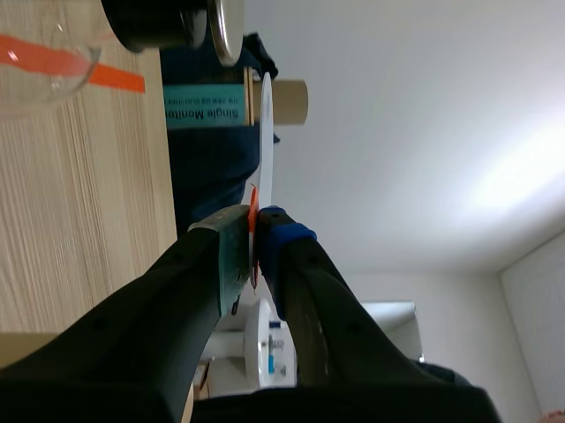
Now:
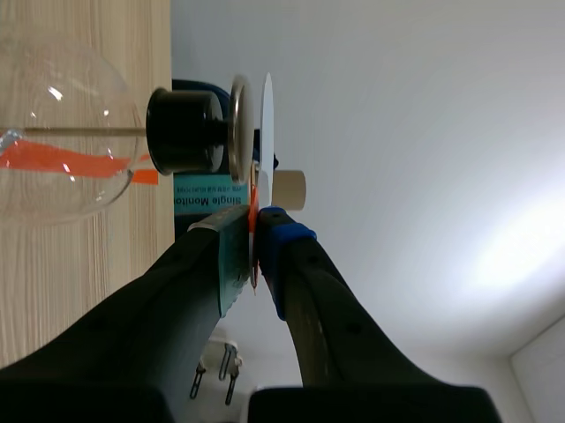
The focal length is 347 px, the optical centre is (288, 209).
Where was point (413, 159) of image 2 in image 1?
[425, 71]
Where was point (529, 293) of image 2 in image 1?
[527, 213]
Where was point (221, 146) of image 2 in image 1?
[202, 13]
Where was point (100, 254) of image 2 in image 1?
[85, 168]
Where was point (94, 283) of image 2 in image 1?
[81, 199]
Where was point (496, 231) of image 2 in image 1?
[504, 151]
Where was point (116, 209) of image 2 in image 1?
[98, 118]
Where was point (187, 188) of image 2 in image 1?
[179, 99]
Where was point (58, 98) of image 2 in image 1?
out of view
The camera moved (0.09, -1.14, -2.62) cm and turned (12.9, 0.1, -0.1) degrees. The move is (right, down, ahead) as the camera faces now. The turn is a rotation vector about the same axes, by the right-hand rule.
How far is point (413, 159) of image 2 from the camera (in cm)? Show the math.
In image 1: (425, 71)
Lens distortion: small
Without the rotation = (425, 71) rotated by (-12.9, -0.1, 0.1) degrees = (416, 156)
Parallax in x = 416 - 413 = 3 px, too small to triangulate
Depth by eye ≈ 108.8 cm
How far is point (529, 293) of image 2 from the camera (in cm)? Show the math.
In image 1: (527, 213)
Lens distortion: small
Without the rotation = (527, 213) rotated by (-12.9, -0.1, 0.1) degrees = (533, 293)
Parallax in x = 533 - 529 = 4 px, too small to triangulate
Depth by eye ≈ 162.1 cm
